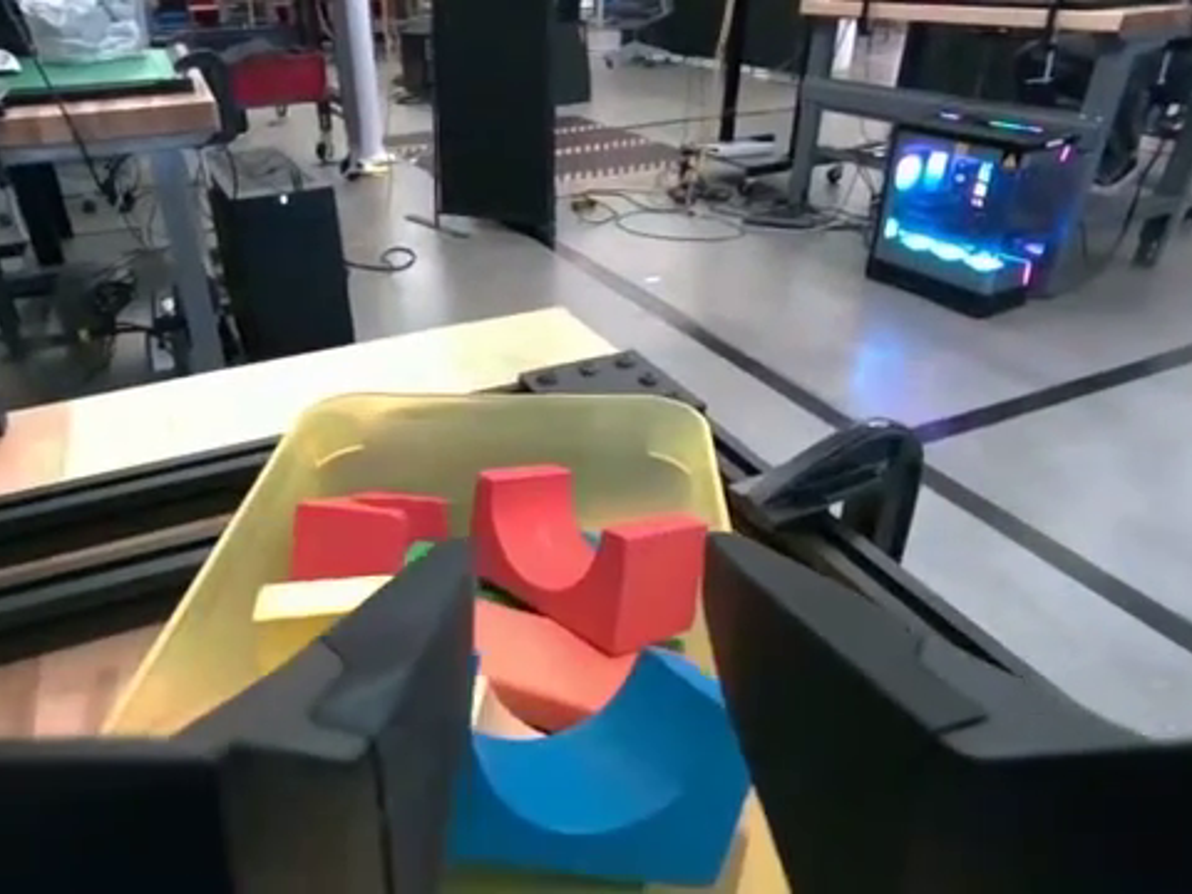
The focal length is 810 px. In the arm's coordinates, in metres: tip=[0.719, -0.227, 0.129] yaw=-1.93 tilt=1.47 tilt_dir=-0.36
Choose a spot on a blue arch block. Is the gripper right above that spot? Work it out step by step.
Blue arch block: at (579, 783)
Spot straight below the gripper: (580, 792)
Offset right in the picture: about 0.000 m
Offset up in the picture: about 0.003 m
Picture right, in the arm's axes = (cos(yaw), sin(yaw)) = (cos(-1.93), sin(-1.93)) = (-0.352, -0.936)
Picture up, in the arm's axes = (-sin(yaw), cos(yaw)) = (0.936, -0.352)
Move = offset right * picture right + offset up * picture up = 0.000 * (-0.352, -0.936) + 0.003 * (0.936, -0.352) = (0.003, -0.001) m
New position = tip + move = (0.719, -0.227) + (0.003, -0.001) = (0.722, -0.228) m
Distance to move = sqrt(0.003^2 + (-0.001)^2) = 0.003 m
Lined up (within 0.02 m)? 0.003 < 0.02, so yes
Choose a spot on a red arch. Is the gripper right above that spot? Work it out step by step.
Red arch: at (579, 569)
Spot straight below the gripper: (580, 792)
Offset right in the picture: about 0.006 m
Offset up in the picture: about 0.078 m
Picture right, in the arm's axes = (cos(yaw), sin(yaw)) = (cos(-1.93), sin(-1.93)) = (-0.352, -0.936)
Picture up, in the arm's axes = (-sin(yaw), cos(yaw)) = (0.936, -0.352)
Move = offset right * picture right + offset up * picture up = 0.006 * (-0.352, -0.936) + 0.078 * (0.936, -0.352) = (0.071, -0.033) m
New position = tip + move = (0.719, -0.227) + (0.071, -0.033) = (0.790, -0.260) m
Distance to move = sqrt(0.071^2 + (-0.033)^2) = 0.078 m
Lined up (within 0.02 m)? 0.078 >= 0.02, so no
